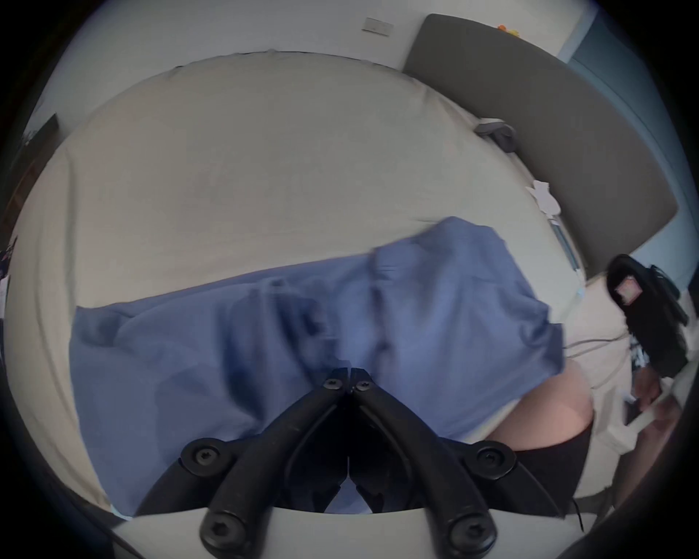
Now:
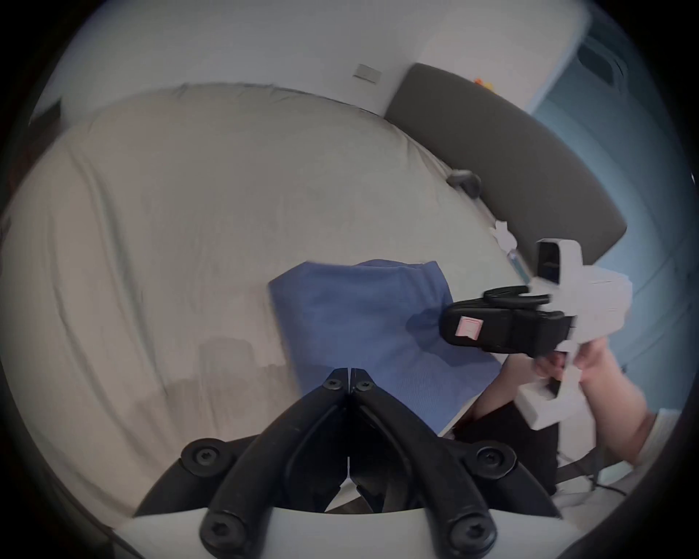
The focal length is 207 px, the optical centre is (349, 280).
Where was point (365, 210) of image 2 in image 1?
[333, 150]
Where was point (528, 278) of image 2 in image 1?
[572, 252]
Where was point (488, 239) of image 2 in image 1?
[525, 199]
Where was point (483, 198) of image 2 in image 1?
[519, 153]
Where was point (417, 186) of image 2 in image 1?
[428, 128]
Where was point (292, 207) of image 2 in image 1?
[224, 159]
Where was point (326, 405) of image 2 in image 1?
on the gripper
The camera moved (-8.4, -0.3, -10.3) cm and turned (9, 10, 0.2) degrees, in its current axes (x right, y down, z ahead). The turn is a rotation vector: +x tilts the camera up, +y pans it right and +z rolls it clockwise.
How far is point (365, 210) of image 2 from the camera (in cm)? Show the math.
Same point in image 1: (333, 150)
Lens distortion: too large to triangulate
Estimated depth ~ 33.1 cm
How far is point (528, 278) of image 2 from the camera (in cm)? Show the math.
Same point in image 1: (572, 252)
Lens distortion: too large to triangulate
Estimated depth ~ 58.5 cm
